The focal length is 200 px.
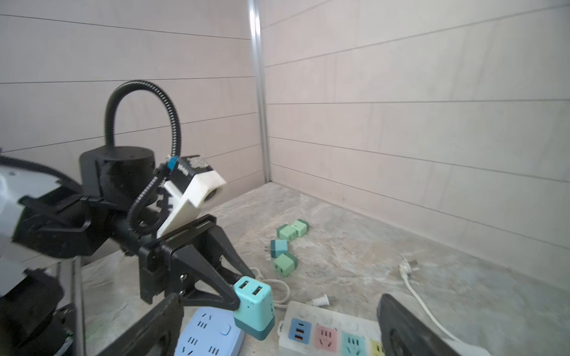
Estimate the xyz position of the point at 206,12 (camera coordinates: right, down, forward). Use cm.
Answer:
(-23.1, -54.9, 66.4)

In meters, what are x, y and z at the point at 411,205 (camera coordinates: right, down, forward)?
(0.385, 0.045, 0.566)

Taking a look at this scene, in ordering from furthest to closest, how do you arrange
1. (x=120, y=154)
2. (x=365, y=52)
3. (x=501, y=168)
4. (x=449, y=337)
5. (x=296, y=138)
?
(x=296, y=138) → (x=365, y=52) → (x=501, y=168) → (x=449, y=337) → (x=120, y=154)

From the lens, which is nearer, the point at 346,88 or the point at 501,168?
the point at 501,168

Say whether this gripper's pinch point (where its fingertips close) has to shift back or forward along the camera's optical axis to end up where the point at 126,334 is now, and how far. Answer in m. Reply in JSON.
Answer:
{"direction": "back", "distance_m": 0.026}

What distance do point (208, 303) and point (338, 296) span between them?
0.310 metres

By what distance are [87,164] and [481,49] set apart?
67.8 cm

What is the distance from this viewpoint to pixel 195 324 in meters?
0.351

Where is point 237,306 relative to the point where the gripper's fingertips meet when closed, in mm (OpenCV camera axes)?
(-38, 56, 100)

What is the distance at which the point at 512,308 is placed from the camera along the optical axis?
1.230 feet

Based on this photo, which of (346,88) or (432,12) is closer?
(432,12)

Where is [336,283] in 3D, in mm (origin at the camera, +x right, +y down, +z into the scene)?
(136, 199, 451)

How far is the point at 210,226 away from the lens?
0.253m

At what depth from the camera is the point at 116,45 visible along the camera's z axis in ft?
1.776

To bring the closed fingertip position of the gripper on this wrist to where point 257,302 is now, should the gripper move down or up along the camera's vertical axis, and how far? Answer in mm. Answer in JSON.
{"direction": "down", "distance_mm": 48}

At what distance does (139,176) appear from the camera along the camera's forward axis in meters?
0.242

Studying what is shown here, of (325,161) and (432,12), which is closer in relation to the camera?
(432,12)

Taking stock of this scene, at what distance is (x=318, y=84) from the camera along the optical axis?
2.190 feet

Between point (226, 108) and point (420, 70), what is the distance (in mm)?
632

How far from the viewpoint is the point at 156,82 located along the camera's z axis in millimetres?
622

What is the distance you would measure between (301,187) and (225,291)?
696 millimetres

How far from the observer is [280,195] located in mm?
849

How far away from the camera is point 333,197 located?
0.760 metres

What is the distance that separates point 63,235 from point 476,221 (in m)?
0.761

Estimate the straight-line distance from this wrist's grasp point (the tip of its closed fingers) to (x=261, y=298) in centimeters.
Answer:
10.4

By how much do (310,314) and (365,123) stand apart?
0.499 m

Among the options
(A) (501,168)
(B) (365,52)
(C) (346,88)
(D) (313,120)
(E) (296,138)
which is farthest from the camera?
(E) (296,138)
